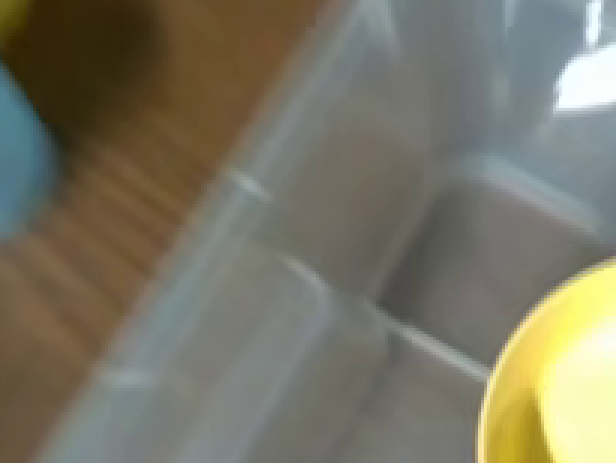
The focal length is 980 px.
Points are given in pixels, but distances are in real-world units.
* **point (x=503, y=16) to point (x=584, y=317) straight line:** 9.6 cm.
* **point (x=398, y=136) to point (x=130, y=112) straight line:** 12.7 cm.
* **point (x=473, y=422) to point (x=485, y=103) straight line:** 11.1 cm.
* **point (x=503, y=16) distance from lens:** 25.7 cm.
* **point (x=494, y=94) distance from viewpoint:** 30.9 cm.
